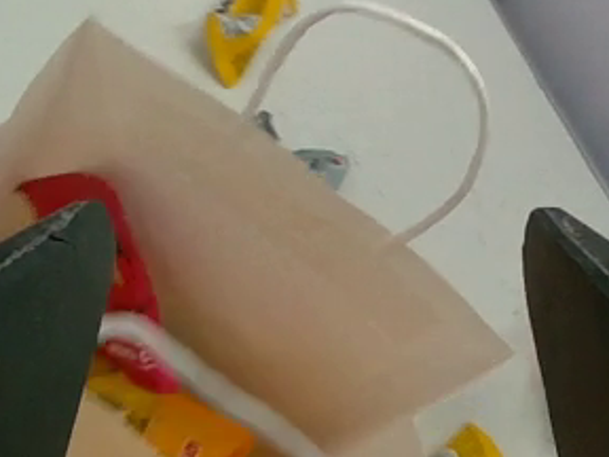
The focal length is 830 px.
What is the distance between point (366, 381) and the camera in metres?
0.380

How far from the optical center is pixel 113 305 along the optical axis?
391mm

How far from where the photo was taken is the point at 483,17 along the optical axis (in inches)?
34.18

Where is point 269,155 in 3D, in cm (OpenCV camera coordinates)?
(-1.3, -2.9, 33.1)

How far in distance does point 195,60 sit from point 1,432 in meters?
0.581

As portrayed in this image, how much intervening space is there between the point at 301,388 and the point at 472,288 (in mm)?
318

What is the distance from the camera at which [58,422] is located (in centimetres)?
13.2

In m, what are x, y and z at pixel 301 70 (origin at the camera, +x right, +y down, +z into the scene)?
(-0.002, -0.138, 0.715)

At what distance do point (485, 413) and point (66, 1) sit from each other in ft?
1.484

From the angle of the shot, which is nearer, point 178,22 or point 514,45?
point 178,22

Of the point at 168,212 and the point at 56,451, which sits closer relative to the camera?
the point at 56,451

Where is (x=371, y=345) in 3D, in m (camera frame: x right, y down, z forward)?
(0.030, 0.050, 0.371)

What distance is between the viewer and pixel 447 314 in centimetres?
33.9

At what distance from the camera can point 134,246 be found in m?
0.404

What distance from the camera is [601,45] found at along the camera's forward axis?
851 mm

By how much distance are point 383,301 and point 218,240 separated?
83 millimetres

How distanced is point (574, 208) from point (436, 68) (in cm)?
19.0

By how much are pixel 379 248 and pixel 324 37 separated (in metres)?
0.448

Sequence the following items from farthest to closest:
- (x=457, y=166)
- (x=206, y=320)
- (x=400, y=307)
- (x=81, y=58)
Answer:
(x=457, y=166), (x=206, y=320), (x=400, y=307), (x=81, y=58)

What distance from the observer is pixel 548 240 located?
0.429 feet

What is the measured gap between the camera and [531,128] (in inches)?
32.50

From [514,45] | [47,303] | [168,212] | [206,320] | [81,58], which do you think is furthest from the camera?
[514,45]

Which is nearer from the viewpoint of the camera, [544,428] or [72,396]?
[72,396]
